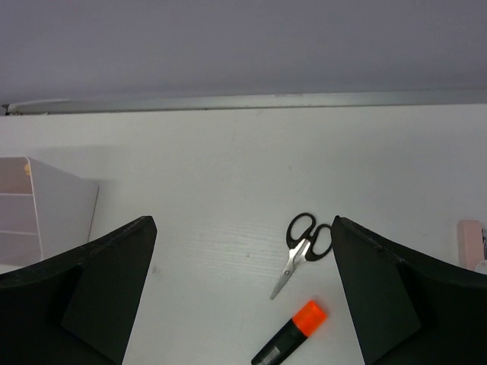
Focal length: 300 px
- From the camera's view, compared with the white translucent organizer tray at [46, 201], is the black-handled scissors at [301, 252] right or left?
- Right
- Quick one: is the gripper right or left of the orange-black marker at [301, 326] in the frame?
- Left
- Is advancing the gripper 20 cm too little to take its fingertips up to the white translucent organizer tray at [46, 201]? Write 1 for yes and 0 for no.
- 0
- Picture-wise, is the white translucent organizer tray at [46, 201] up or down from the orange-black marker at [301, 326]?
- Up
